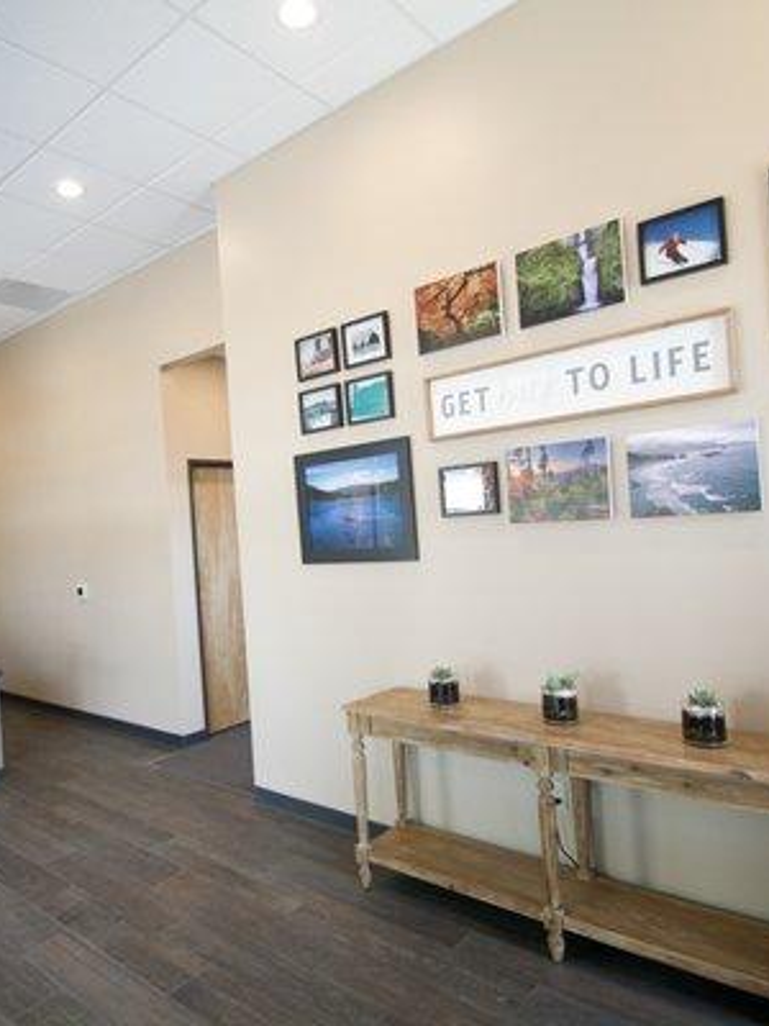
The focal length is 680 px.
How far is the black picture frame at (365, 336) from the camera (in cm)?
331.5
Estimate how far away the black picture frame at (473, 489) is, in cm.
286.1
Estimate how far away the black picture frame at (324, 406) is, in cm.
342.4
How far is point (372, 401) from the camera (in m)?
3.315
